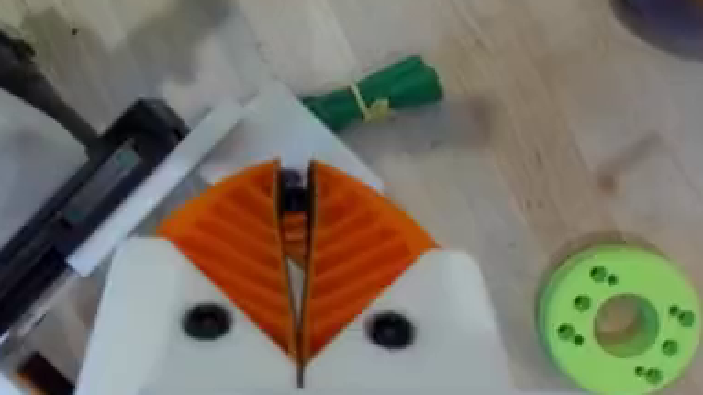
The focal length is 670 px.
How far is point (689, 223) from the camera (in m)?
0.400
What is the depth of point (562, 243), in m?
0.401
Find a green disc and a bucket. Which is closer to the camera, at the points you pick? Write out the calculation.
Green disc: at (623, 362), depth ≈ 38.7 cm
Bucket: at (674, 10), depth ≈ 32.9 cm
Compare the depths: 32.9 < 38.7
Closer: bucket
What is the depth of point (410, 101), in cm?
38.1
